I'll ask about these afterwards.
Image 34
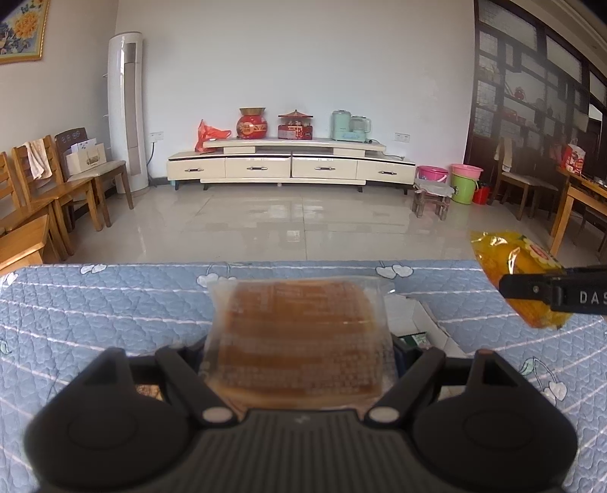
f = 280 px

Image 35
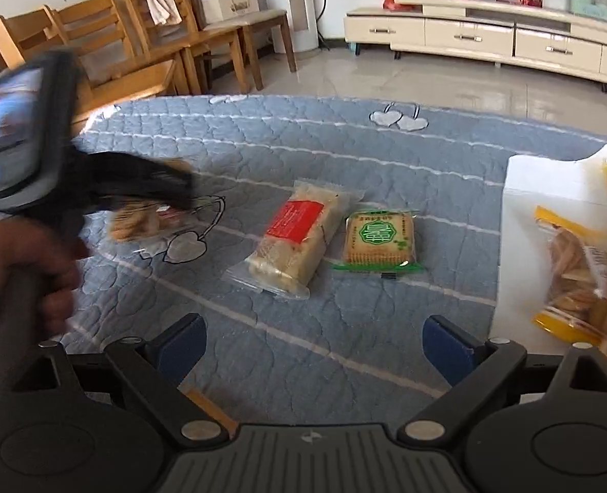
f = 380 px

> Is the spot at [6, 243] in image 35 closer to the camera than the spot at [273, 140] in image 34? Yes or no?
yes
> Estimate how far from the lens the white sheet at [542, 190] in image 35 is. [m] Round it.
about 0.3 m
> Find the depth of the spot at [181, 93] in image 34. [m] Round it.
about 2.1 m
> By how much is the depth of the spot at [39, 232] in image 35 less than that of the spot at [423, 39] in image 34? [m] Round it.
1.7 m
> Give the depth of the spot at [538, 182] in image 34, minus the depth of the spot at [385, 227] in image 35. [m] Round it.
1.9 m
